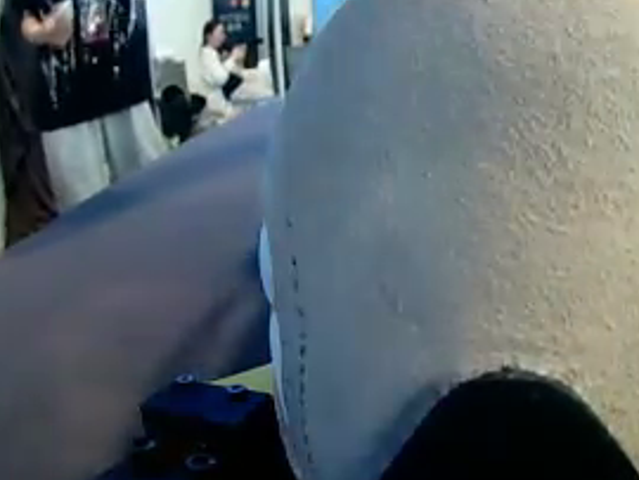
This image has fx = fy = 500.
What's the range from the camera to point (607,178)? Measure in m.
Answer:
Roughly 0.053 m.
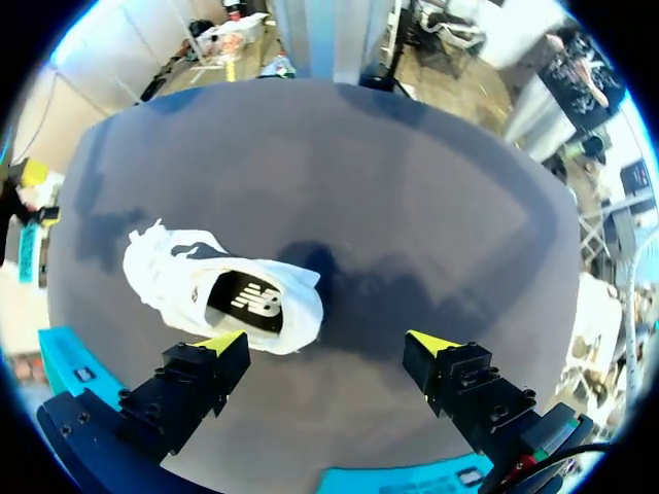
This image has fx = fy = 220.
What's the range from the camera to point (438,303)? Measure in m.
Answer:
Roughly 0.256 m.
